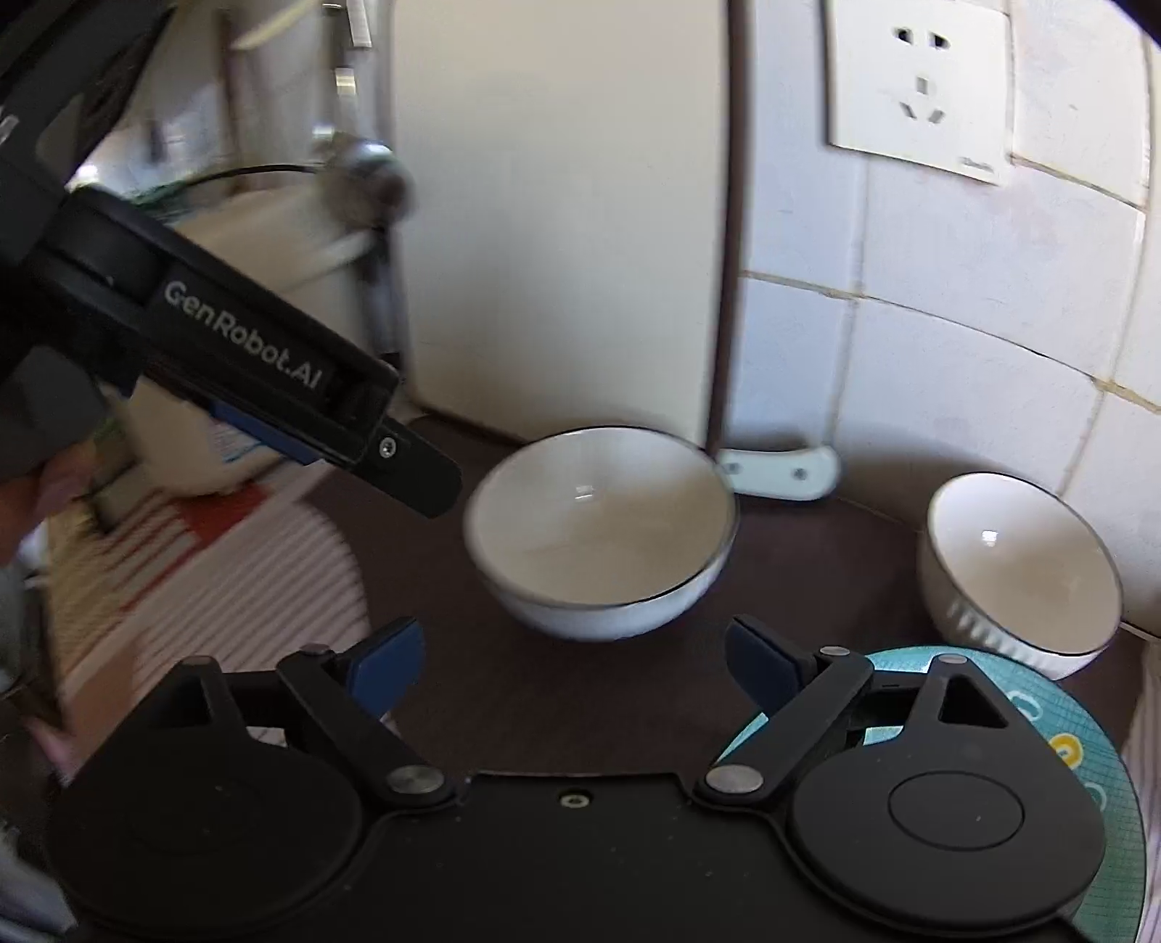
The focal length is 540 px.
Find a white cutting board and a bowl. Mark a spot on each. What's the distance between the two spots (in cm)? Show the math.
White cutting board: at (562, 132), depth: about 24.4 cm
Bowl: at (602, 532), depth: about 27.1 cm
Gap in the image plane: about 21.7 cm
Depth gap = 27.1 - 24.4 = 2.7 cm
Straight-line distance = sqrt(gap in the image plane^2 + depth gap^2) = sqrt(21.7^2 + 2.7^2) = 21.9 cm
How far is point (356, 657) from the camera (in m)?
0.09
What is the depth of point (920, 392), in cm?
24.8
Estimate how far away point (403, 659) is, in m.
0.11
